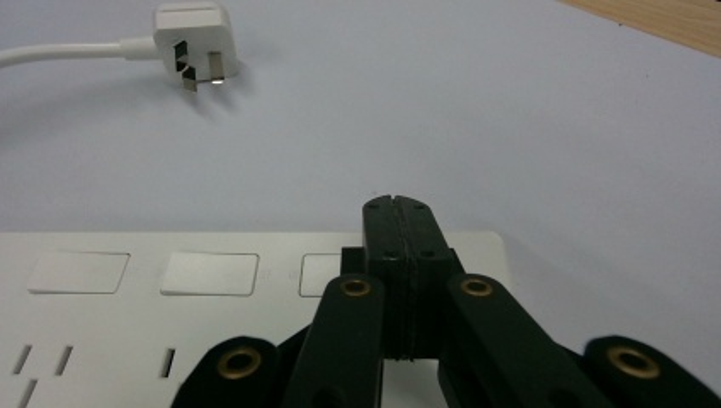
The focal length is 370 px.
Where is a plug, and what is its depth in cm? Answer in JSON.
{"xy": [194, 31], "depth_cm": 17.1}
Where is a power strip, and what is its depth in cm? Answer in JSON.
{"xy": [121, 301], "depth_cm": 11.2}
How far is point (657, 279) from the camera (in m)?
0.131
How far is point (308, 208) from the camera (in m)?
0.155
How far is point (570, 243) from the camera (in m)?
0.140
